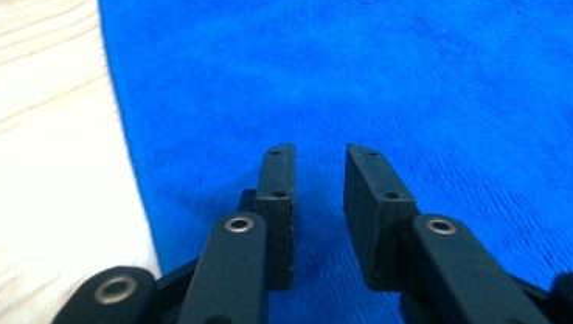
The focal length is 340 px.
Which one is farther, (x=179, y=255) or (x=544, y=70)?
(x=544, y=70)

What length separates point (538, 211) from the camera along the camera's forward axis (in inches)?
5.79

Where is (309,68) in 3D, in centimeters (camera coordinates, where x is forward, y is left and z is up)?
(18.5, -1.3, 5.2)

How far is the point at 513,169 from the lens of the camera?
0.534ft

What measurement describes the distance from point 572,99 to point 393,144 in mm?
105

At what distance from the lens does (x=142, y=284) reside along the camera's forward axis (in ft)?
0.20

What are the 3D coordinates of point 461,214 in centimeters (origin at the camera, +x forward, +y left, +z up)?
(15.1, -7.9, -2.4)

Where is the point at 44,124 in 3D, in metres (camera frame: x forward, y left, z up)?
(0.157, 0.114, 0.018)

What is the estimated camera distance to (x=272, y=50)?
189mm

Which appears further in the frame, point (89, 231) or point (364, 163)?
point (89, 231)

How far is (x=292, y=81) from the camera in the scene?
0.18m

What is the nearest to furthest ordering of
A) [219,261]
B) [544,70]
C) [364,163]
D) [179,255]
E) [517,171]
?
[219,261]
[364,163]
[179,255]
[517,171]
[544,70]

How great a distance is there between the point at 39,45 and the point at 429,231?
0.21 metres

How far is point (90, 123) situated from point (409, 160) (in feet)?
0.51

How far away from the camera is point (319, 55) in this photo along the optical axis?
0.621 ft

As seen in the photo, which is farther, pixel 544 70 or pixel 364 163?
pixel 544 70

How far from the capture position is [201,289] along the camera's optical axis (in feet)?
0.19

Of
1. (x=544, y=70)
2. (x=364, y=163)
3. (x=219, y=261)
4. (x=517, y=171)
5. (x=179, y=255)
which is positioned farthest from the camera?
(x=544, y=70)

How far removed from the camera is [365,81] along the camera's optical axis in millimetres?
184

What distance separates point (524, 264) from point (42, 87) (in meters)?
0.23

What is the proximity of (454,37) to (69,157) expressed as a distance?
0.22 m

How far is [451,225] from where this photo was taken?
0.232 feet
